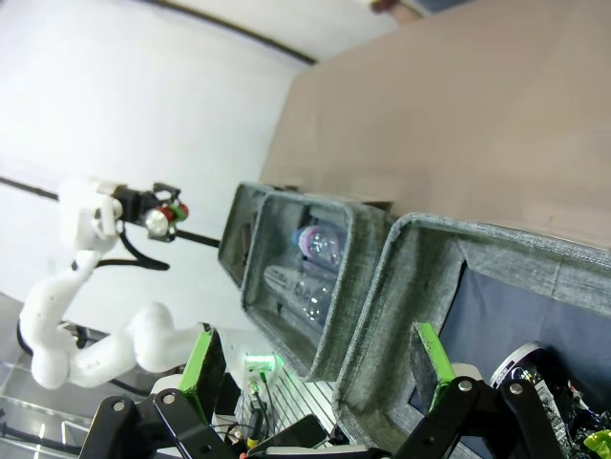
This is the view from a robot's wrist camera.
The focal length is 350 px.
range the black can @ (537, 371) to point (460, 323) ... 11.7 cm
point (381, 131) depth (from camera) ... 53.4 cm
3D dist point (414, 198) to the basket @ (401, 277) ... 14.6 cm
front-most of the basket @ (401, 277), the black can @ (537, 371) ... The black can
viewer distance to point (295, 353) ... 46.0 cm
